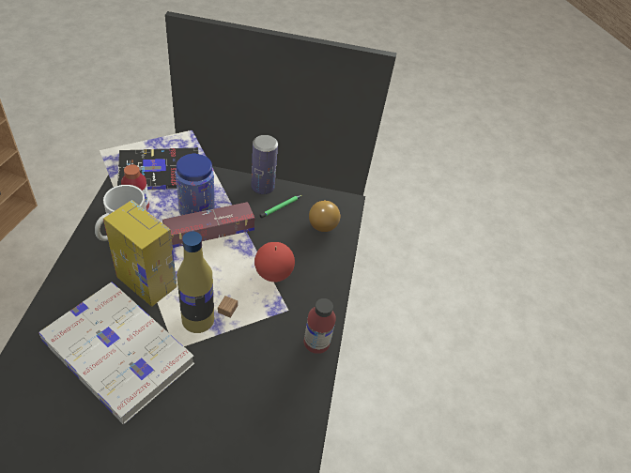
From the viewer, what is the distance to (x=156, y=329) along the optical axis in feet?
3.439

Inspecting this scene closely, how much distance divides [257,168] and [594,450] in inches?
59.66

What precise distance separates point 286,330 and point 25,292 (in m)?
1.432

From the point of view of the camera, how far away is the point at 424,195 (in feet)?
8.843

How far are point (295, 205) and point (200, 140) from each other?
1.989ft

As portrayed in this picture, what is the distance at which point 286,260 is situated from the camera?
1.137m

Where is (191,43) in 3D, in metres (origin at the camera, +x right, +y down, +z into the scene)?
(-0.327, -0.507, 1.558)

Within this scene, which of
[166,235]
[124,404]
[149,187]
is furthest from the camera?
[149,187]

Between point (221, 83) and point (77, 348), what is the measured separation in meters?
0.890

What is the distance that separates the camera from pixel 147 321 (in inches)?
41.64

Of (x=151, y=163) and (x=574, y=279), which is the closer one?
(x=151, y=163)

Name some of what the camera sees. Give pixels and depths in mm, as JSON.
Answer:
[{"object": "box", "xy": [141, 251], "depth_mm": 990}, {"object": "jar", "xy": [194, 184], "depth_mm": 1172}, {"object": "bottle", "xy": [195, 286], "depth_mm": 979}, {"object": "block", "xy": [227, 306], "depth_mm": 1106}]

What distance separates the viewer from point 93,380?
0.973 meters

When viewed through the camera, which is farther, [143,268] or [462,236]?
[462,236]

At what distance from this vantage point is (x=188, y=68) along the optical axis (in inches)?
63.62

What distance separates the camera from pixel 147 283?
1055 millimetres

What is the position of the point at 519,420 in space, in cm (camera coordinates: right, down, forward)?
(68.5, 61.9, 202.0)

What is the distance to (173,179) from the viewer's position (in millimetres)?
1319
